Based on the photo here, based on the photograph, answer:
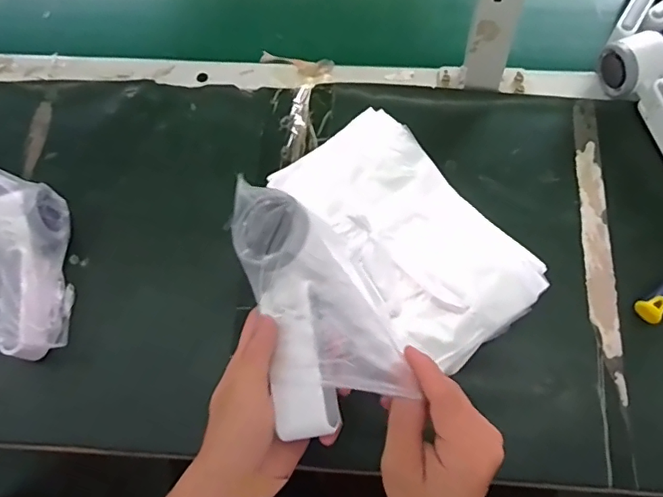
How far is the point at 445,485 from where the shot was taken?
0.983ft

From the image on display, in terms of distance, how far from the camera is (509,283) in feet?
1.47

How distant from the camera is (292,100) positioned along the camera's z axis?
59.7 cm

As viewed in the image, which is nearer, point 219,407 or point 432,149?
point 219,407

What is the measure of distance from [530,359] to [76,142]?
1.790ft

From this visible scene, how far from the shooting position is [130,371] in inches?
20.59

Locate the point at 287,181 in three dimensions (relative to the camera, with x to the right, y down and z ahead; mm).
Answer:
(-40, -62, 476)

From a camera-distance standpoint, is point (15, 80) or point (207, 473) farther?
point (15, 80)

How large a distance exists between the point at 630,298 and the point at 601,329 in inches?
1.65

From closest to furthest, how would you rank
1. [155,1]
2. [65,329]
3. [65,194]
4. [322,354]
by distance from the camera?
[322,354] < [65,329] < [65,194] < [155,1]

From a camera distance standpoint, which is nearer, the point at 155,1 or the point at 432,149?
the point at 432,149

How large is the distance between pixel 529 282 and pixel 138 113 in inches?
18.49

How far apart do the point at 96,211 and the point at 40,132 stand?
13.0cm

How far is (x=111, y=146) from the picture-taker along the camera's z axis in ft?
1.98

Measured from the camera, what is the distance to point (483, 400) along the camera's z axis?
17.44 inches

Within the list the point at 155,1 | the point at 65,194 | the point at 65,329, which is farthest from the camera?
the point at 155,1

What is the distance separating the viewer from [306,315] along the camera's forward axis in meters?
0.35

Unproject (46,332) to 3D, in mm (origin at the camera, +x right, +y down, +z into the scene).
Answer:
(-265, 79, 503)

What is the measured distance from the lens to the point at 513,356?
1.507ft

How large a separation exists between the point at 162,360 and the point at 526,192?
1.351ft

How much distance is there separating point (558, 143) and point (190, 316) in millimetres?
434

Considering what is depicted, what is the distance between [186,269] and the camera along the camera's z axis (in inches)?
21.77

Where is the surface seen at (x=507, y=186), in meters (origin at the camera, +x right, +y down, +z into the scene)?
(0.188, -0.066, 0.530)
